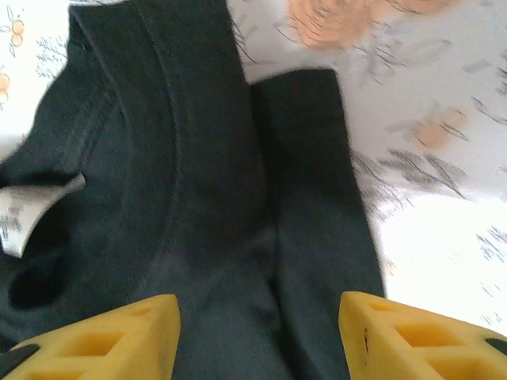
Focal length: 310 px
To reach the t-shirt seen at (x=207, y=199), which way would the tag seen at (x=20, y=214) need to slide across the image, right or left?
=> right
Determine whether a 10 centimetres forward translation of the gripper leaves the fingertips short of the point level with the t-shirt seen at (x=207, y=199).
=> no
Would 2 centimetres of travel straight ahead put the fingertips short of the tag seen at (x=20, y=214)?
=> yes
